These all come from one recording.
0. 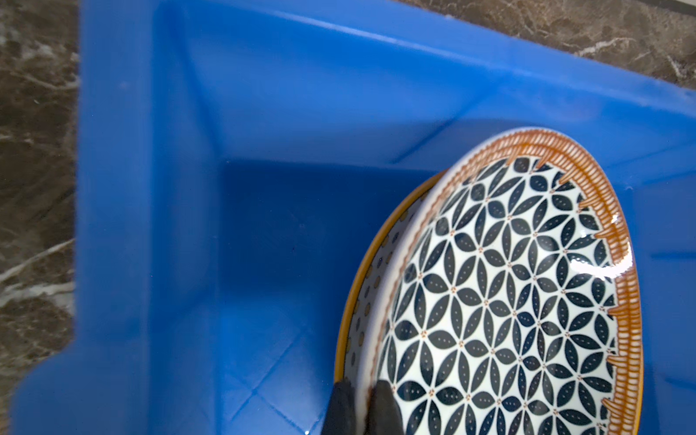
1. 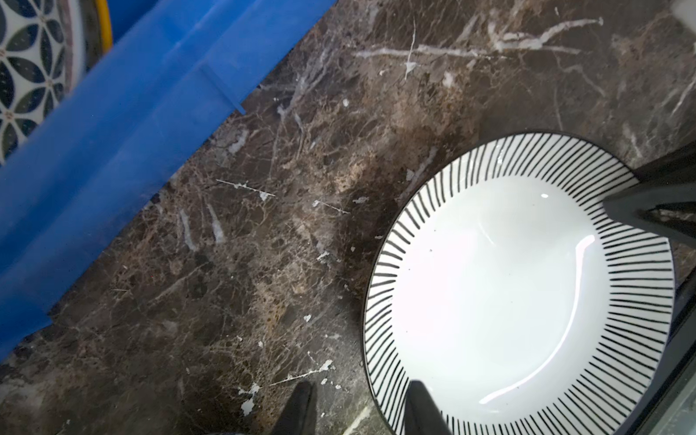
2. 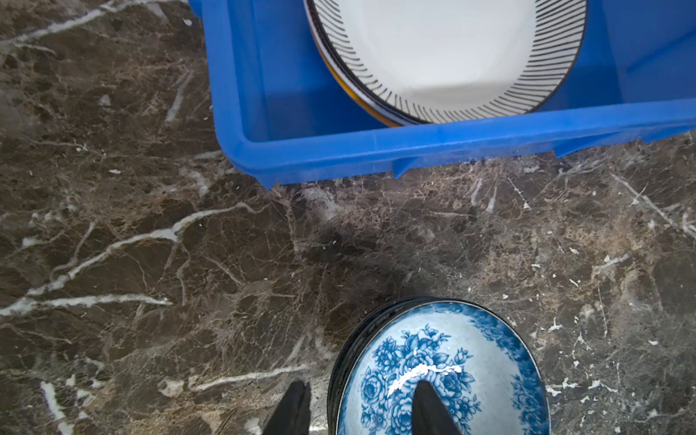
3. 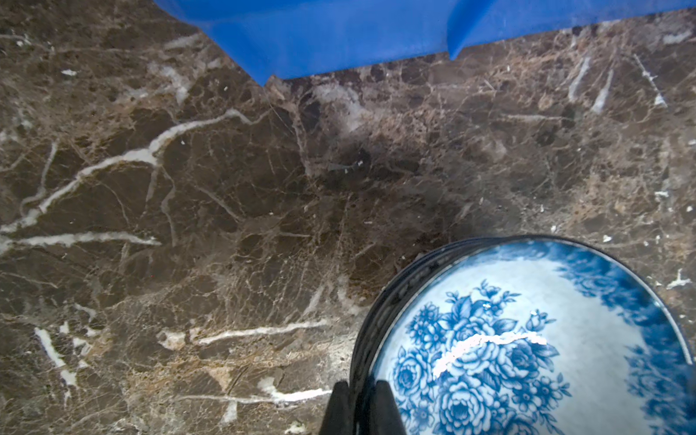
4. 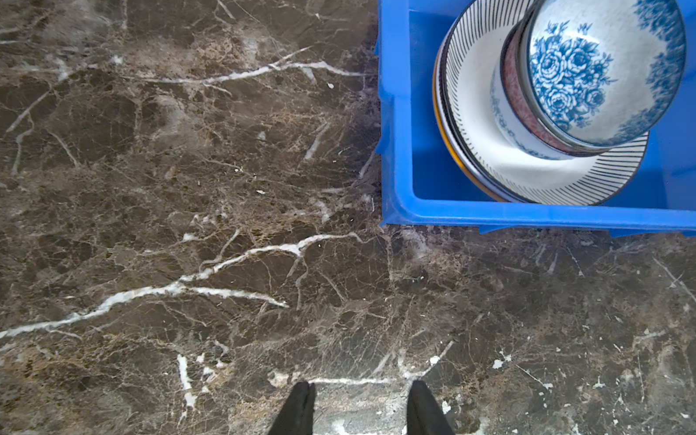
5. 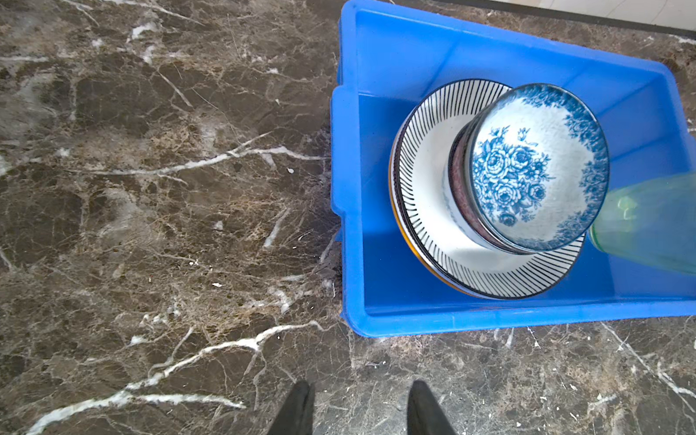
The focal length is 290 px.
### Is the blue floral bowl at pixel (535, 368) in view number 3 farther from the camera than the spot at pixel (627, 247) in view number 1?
no

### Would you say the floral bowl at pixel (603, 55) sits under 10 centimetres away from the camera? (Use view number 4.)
no

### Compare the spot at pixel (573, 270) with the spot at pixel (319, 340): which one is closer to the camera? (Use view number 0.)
the spot at pixel (319, 340)

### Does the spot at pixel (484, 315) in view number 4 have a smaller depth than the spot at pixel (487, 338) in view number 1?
no

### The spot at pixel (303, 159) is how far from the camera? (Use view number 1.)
18.6 centimetres

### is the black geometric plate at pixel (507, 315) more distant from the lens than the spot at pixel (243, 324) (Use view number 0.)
yes

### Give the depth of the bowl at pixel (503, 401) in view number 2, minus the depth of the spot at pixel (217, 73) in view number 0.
7.5 centimetres

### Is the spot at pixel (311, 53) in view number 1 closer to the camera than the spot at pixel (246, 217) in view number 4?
yes

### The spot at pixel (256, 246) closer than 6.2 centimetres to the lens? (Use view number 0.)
no

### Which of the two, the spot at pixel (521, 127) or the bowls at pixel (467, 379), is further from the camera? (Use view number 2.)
the bowls at pixel (467, 379)

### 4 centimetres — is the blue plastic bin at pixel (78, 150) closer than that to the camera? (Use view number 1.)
no

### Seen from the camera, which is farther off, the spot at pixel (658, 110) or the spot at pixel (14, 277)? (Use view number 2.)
the spot at pixel (14, 277)

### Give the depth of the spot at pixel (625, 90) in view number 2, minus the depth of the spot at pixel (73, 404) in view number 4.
5.1 centimetres

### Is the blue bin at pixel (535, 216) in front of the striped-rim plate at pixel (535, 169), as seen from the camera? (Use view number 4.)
yes

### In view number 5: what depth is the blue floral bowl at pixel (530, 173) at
26.1 centimetres

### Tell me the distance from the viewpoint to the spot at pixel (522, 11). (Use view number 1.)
19.4 centimetres

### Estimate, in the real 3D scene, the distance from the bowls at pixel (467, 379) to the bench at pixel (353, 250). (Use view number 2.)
11.6 centimetres

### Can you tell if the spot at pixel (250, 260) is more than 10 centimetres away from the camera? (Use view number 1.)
yes

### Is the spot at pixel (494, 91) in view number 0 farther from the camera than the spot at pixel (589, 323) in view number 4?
no

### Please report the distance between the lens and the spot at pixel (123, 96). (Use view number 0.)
6.5 centimetres

